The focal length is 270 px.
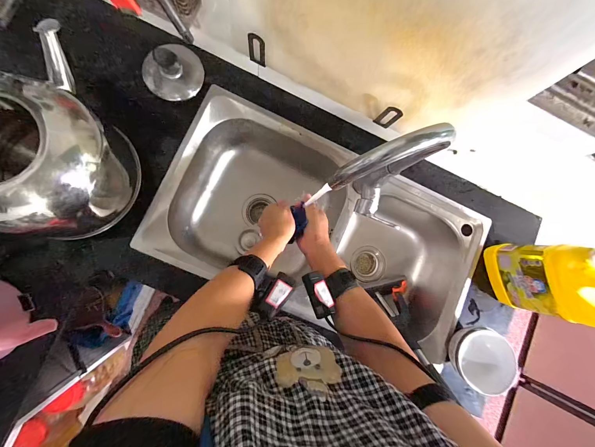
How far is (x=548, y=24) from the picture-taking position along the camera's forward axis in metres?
0.284

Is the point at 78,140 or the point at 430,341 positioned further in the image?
the point at 430,341

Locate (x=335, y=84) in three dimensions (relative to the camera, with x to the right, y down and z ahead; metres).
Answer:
(0.065, -0.238, 0.460)

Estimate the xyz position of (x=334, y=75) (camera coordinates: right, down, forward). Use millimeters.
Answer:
(61, -243, 442)

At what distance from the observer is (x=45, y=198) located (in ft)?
1.406

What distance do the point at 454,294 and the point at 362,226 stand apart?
11.45 inches

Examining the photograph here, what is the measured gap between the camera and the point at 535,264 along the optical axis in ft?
1.740

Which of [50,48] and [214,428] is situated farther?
[50,48]

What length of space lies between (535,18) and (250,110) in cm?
48.1

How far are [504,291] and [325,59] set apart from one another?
619 millimetres

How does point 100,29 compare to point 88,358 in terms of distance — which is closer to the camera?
point 100,29

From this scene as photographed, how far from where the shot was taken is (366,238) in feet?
2.674

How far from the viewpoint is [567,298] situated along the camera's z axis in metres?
0.491

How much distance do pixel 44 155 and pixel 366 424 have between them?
0.512m

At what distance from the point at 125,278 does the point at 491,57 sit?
1.180m

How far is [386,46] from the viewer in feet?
1.213

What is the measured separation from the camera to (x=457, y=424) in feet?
0.900

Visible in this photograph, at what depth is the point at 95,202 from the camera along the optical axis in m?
0.501

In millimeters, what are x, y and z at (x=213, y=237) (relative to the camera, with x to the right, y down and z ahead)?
(-235, 38, 752)

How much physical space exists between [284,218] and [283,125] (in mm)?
250

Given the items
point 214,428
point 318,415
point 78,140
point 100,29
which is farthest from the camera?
point 100,29

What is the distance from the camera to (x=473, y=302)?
2.118ft

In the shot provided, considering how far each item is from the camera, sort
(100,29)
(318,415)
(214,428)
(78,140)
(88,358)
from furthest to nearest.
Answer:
(88,358)
(100,29)
(78,140)
(318,415)
(214,428)
